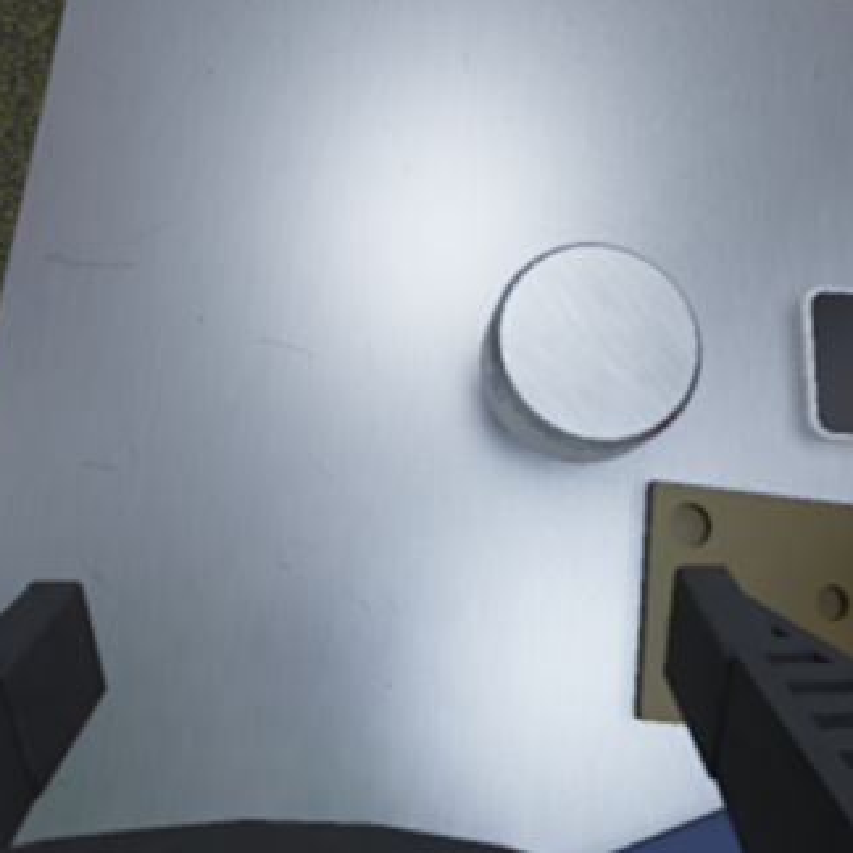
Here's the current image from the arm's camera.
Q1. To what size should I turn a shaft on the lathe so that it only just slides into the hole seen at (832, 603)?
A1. 0.015 m

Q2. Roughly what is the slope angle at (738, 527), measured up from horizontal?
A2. 0 deg

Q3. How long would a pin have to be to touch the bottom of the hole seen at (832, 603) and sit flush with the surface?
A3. 0.007 m

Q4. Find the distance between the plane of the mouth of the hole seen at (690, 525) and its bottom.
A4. 0.007 m

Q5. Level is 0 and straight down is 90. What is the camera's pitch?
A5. 76 deg

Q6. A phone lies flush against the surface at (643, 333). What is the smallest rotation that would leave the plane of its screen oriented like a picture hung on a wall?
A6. 90 deg

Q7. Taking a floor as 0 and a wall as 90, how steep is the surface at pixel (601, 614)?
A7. 0 deg

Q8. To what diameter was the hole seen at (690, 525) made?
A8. 0.018 m

